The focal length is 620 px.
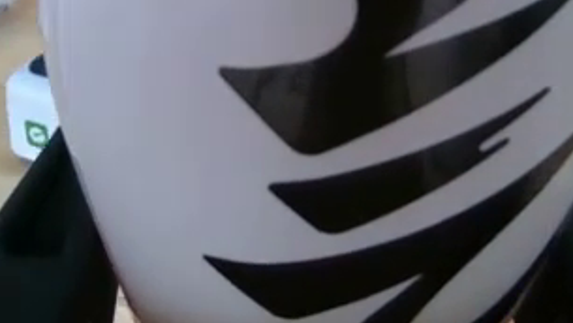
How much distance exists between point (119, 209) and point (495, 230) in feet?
0.15

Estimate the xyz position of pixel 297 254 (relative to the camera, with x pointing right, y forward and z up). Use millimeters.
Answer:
(1, 70, -10)

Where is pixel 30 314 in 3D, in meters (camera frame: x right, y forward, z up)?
(-0.030, 0.073, -0.018)

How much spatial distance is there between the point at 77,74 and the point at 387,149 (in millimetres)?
34

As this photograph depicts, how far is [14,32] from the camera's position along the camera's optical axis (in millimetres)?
518

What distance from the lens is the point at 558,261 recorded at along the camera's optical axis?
8.6 cm

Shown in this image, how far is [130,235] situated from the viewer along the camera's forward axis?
7.7 cm

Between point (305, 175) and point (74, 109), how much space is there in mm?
28

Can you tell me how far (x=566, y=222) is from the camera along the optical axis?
0.275 ft

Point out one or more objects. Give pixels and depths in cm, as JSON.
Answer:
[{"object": "bottle", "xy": [356, 77], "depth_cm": 5.9}]

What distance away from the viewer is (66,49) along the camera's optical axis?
0.215 feet

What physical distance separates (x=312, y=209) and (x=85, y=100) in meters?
0.03

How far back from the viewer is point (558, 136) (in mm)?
69

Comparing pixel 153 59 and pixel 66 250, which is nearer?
pixel 153 59

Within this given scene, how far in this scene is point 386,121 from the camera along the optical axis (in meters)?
0.06

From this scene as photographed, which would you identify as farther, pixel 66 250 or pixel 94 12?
pixel 66 250

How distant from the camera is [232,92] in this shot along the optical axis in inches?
2.36
